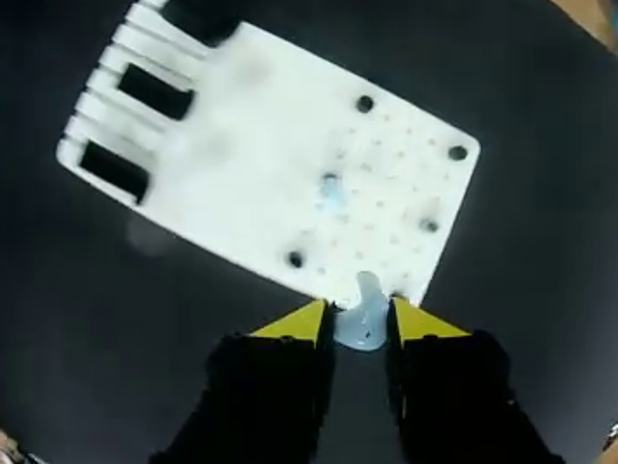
Q: Tell me the distance from the viewpoint to pixel (264, 311). Answer in cm. Roughly is fine. Just the number.
A: 26
Q: Pixel (150, 122) is how far from the camera? Answer in cm. Roughly is fine. Just the number.
A: 24
Q: Say the depth of pixel (250, 261). Answer in cm. Roughly is fine. Just the number.
A: 25
